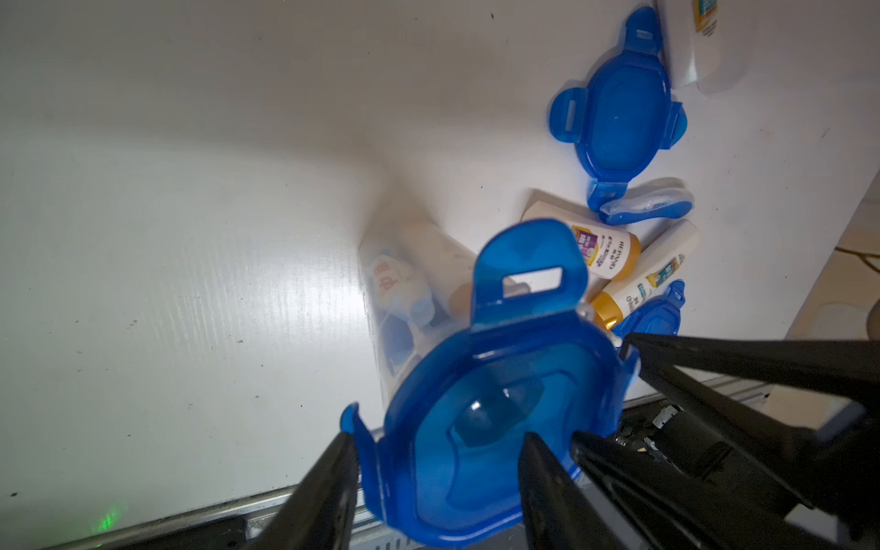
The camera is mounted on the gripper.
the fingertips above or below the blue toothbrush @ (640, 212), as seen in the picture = below
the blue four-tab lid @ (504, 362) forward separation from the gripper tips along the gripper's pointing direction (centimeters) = 0.9
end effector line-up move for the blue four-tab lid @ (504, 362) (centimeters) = right: 2.0 / up: 2.4
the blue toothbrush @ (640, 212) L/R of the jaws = right
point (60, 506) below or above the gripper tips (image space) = below
